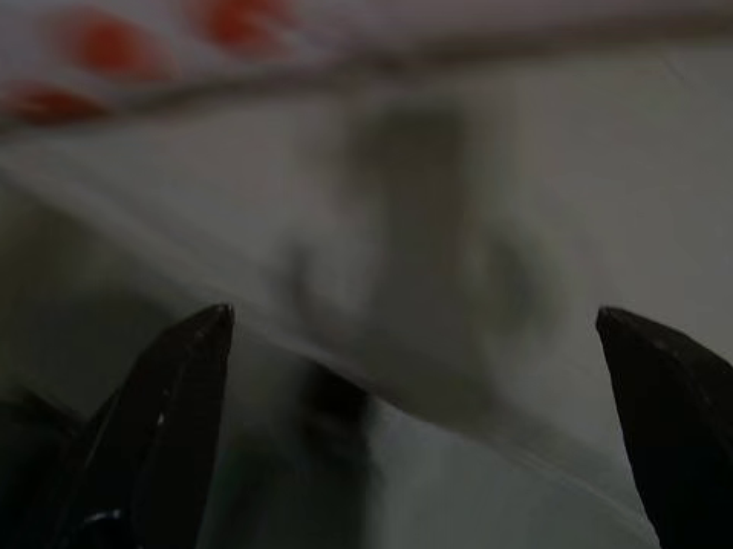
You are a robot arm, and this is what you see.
Is pixel column 181, row 234 more remote from the camera than pixel column 681, row 418?
yes

Give me the depth of pixel column 335, row 344. Tell me briefly.
I'd say 278mm.

What's the distance from my viewpoint to pixel column 476, row 159? Tell me briefly.
Its depth is about 284mm.

Need depth of pixel column 305, row 279 from the camera. Tell me briefly.
That's 275mm.

how far is pixel column 464, row 395 from pixel column 476, row 159 in real life
Tell me briefly.
The distance is about 107mm.

